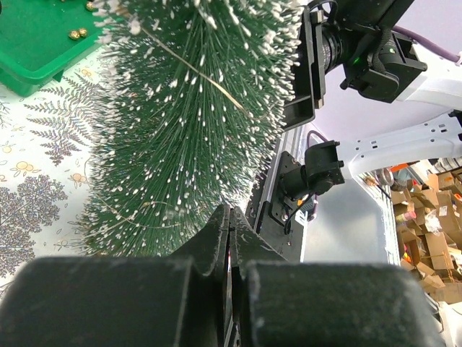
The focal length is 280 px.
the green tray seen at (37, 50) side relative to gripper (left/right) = left
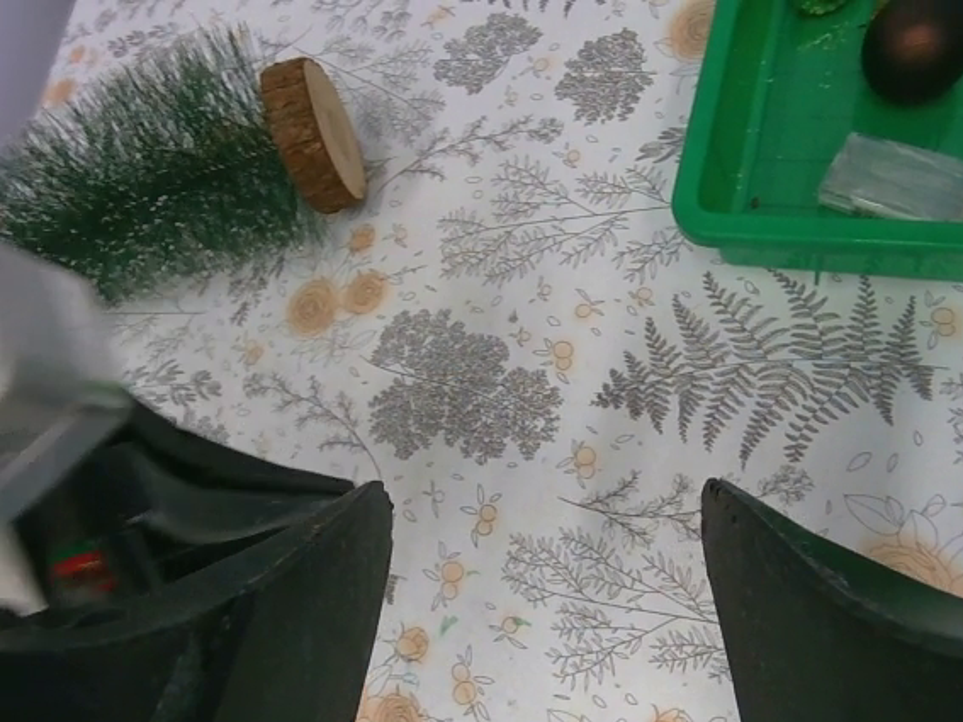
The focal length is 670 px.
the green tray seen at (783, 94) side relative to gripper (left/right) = right
